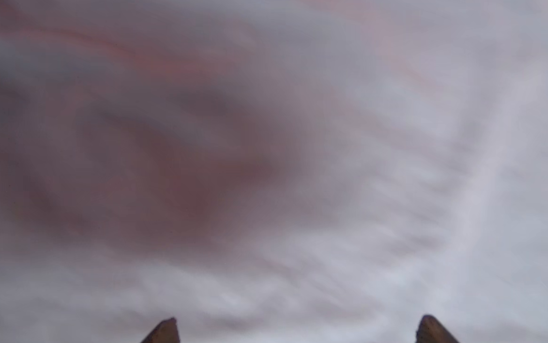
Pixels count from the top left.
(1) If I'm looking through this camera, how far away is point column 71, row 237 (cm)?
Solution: It's about 14.0 cm away.
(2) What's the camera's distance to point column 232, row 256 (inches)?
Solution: About 6.1 in.
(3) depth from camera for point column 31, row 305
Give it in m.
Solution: Its depth is about 0.139 m.
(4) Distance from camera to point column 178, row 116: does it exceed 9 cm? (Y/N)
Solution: Y
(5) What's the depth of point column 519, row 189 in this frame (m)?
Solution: Around 0.186 m.
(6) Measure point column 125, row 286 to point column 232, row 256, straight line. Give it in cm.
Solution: It's about 4.7 cm.
